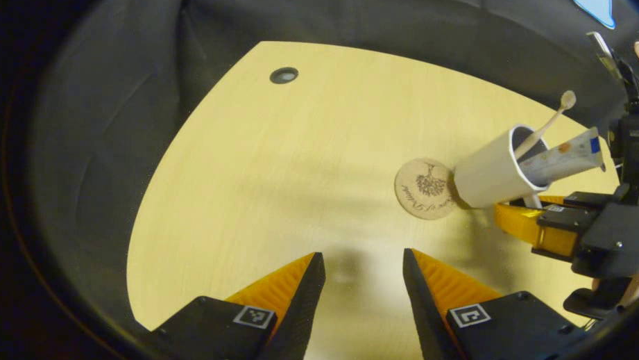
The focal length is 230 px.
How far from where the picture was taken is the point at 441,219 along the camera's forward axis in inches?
9.77

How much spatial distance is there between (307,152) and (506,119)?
0.365m

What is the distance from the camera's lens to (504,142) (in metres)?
0.158

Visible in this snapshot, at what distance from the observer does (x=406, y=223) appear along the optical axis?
252 mm

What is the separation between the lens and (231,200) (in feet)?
0.920

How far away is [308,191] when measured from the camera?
10.98 inches

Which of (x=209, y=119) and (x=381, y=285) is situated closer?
(x=381, y=285)

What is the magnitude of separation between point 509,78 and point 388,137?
440 mm

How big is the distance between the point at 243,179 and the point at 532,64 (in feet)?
2.231

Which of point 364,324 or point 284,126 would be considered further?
point 284,126

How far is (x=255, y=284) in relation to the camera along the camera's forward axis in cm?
10.8

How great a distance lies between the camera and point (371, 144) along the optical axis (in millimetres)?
294

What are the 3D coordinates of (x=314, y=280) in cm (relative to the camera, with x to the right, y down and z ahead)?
(-0.5, 6.7, 11.9)

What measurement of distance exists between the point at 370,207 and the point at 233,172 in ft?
0.629

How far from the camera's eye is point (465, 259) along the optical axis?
226 millimetres

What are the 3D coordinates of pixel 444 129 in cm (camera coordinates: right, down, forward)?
(18.7, -8.5, 28.8)

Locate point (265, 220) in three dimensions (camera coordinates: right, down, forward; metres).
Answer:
(-0.068, 0.058, 0.268)

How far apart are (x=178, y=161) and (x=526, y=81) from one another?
795 mm

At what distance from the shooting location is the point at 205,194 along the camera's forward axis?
0.284m

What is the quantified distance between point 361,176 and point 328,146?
65 mm
